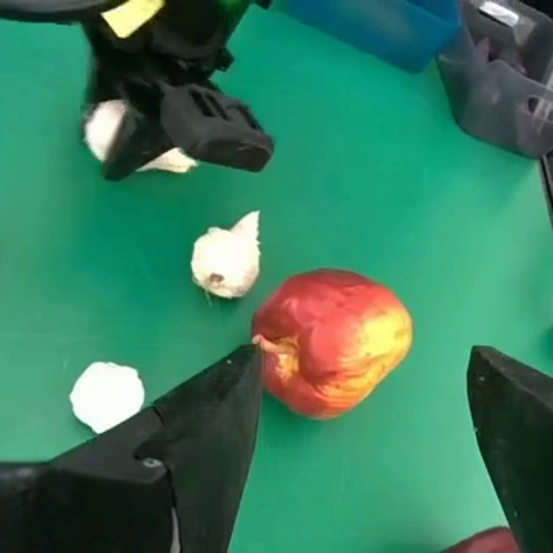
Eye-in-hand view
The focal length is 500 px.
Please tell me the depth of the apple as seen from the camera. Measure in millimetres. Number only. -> 230
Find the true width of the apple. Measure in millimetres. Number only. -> 79
